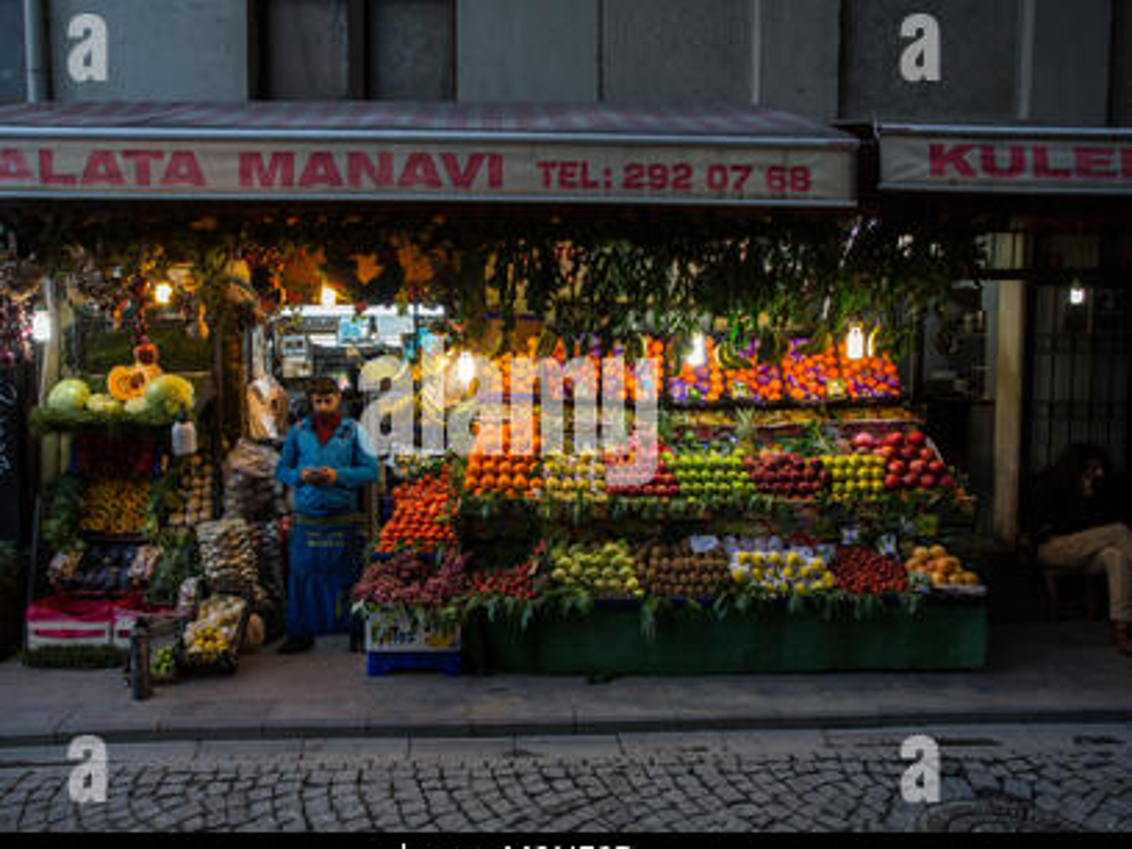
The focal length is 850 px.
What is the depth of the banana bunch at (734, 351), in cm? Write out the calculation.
Opposite edges: (716, 352), (756, 352)
True span: about 39.3 cm
Apparent span = 756 - 716 = 40 px
Depth = focal length * true span / apparent span = 850 * 39.3 / 40 = 835.1 cm
